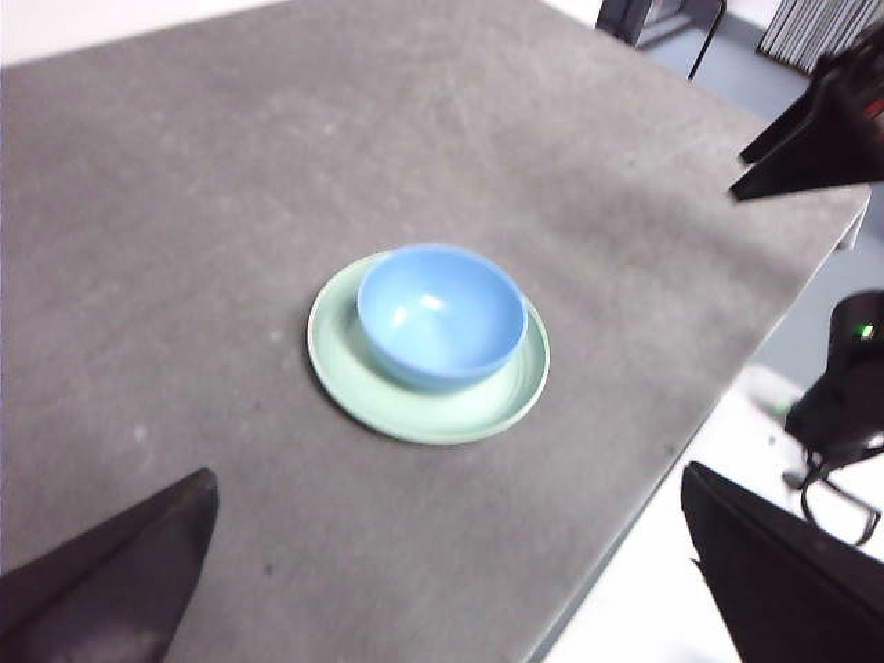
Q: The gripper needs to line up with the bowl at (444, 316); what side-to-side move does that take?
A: left 0.9 centimetres
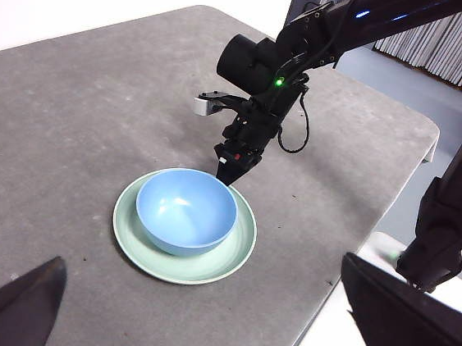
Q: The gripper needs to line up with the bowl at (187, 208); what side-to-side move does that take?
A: left 2.8 centimetres
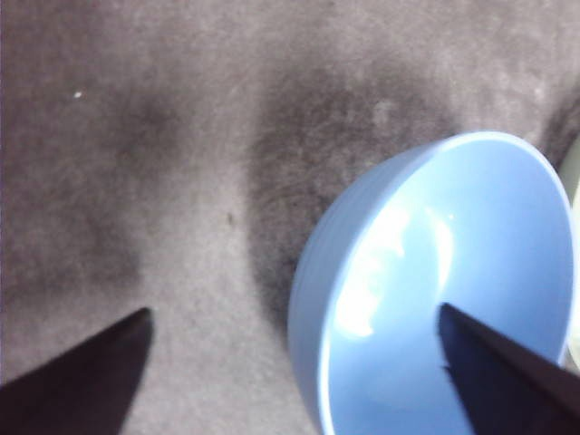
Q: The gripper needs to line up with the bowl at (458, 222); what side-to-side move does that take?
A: right 7.3 centimetres
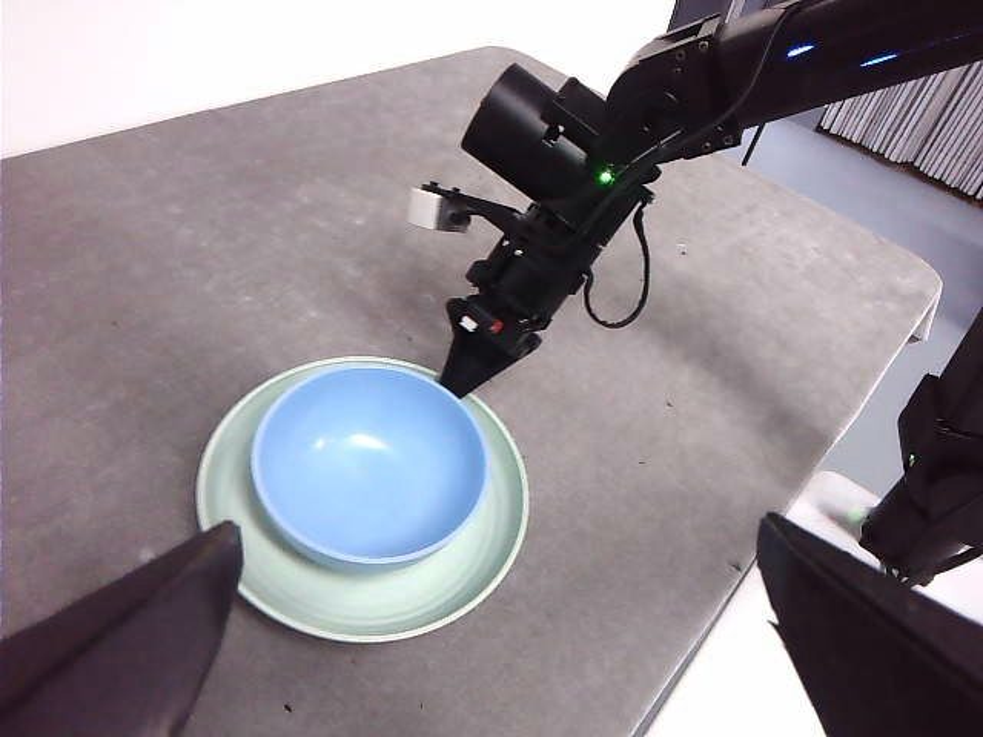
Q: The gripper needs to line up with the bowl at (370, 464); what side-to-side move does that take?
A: left 9.4 centimetres
